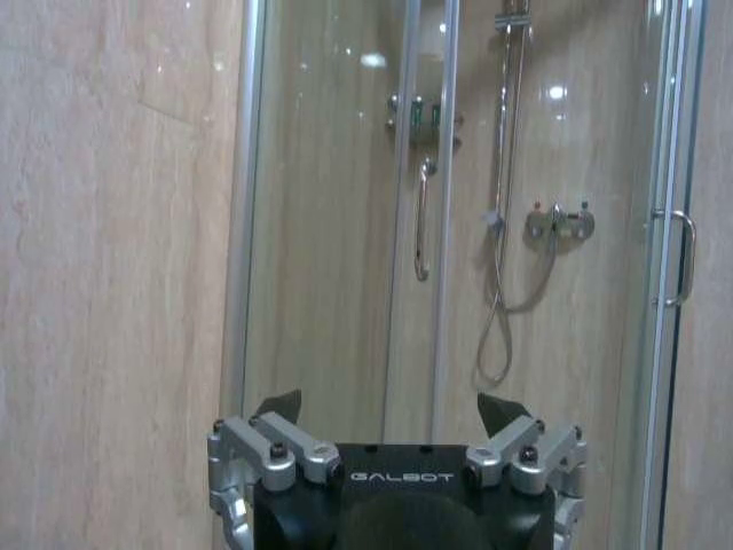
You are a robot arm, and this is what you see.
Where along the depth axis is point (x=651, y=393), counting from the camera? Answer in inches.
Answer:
About 30.9 in
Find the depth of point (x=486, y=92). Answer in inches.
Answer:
About 55.1 in
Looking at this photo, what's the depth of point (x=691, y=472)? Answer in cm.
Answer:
About 108.2 cm
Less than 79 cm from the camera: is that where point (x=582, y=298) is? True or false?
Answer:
False
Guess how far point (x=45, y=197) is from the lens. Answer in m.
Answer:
About 0.560 m
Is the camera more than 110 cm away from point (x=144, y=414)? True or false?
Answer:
False
